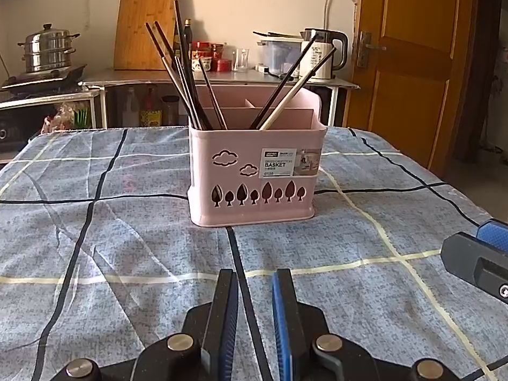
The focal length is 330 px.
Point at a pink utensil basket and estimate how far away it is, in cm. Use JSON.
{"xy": [248, 177], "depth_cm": 35.4}
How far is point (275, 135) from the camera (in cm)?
33.5
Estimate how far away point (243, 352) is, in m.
0.219
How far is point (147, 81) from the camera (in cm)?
120.3
